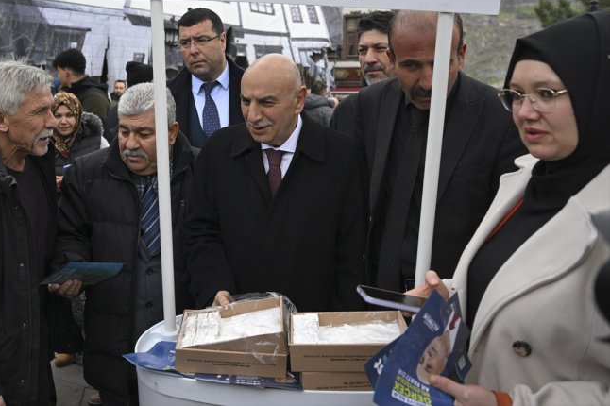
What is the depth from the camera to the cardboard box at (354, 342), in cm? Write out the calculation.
Opposite edges: (289, 331), (405, 328)
Physical size across the view ≈ 32.3 cm
Size in the image = √((405 − 289)² + (331 − 328)²) = 116 px
Focal length ≈ 550 px
Depth = focal length × physical size / size in the image = 550 × 32.3 / 116 = 153.1 cm
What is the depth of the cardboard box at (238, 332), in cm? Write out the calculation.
Opposite edges: (176, 338), (287, 338)
Physical size across the view ≈ 31.7 cm
Size in the image = 287 − 176 = 111 px
Depth = focal length × physical size / size in the image = 550 × 31.7 / 111 = 157.1 cm
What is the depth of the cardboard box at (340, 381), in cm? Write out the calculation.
Opposite edges: (300, 381), (369, 381)
Physical size across the view ≈ 19.5 cm
Size in the image = 369 − 300 = 69 px
Depth = focal length × physical size / size in the image = 550 × 19.5 / 69 = 155.4 cm
